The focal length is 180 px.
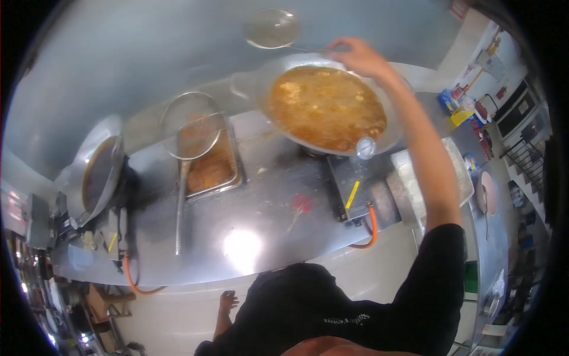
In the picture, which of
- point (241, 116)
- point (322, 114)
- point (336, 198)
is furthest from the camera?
point (241, 116)

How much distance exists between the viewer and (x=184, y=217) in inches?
25.76

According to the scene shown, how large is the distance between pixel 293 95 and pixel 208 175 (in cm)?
42.7

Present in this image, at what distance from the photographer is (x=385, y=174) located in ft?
2.19

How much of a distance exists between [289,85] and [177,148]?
1.812 ft

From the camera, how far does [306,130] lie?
1.684ft

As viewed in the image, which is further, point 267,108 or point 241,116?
point 241,116

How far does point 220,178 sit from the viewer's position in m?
0.66

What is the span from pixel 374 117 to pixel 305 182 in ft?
1.18

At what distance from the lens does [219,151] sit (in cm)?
70.1

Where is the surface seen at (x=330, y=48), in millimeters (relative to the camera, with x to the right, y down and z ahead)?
(104, -266, 282)

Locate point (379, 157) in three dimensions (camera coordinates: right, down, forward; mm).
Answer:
(405, -94, 649)

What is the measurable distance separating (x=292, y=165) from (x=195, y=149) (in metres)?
0.41

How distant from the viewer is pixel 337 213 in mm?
677

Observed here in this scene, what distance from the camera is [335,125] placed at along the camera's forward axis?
0.52 m

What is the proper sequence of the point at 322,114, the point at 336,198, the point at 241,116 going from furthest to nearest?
the point at 241,116
the point at 336,198
the point at 322,114

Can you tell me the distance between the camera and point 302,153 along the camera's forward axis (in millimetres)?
757

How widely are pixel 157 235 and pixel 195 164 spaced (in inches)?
14.06

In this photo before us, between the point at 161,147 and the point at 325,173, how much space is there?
0.78 meters

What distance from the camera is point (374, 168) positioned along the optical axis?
66.9 cm

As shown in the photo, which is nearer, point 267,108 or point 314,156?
point 267,108

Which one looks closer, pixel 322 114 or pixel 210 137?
pixel 322 114

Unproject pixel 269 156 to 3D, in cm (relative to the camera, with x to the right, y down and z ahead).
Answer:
(-3.7, -10.3, 74.8)
